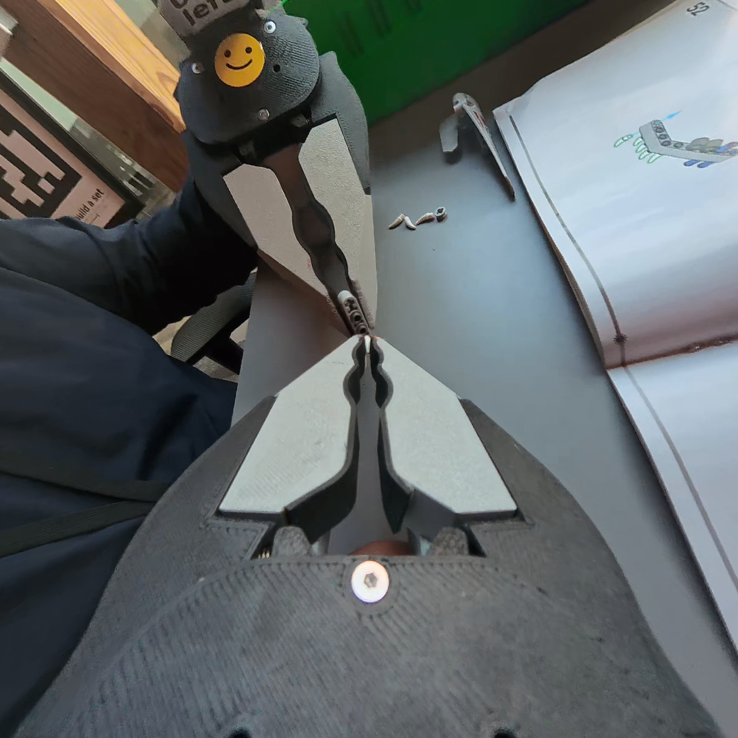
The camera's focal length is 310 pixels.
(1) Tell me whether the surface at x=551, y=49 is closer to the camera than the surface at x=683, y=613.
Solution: no
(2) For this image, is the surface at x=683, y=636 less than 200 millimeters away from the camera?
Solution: yes
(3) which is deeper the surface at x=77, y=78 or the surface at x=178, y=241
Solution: surface at x=77, y=78
